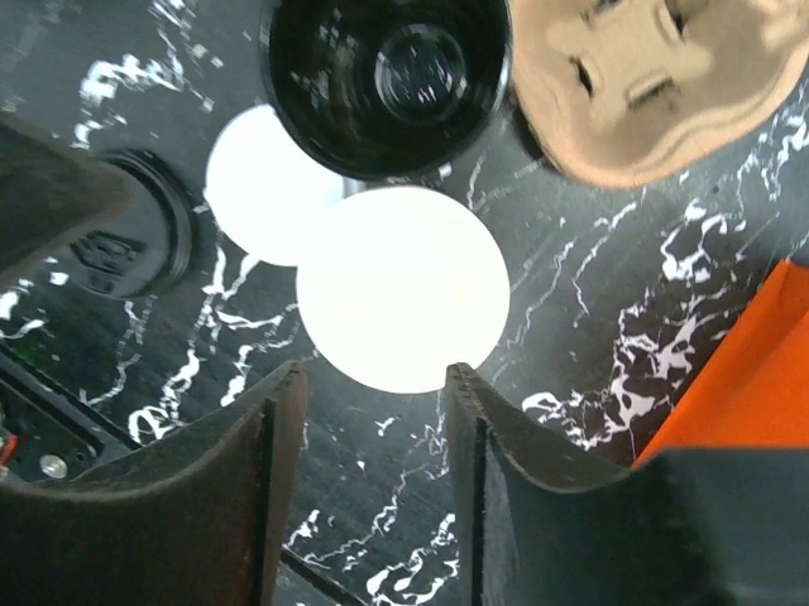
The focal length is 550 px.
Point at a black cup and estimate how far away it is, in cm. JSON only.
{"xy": [386, 68], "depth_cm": 27.3}
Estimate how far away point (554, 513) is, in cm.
5.4
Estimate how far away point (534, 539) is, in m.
0.062
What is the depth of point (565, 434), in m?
0.332
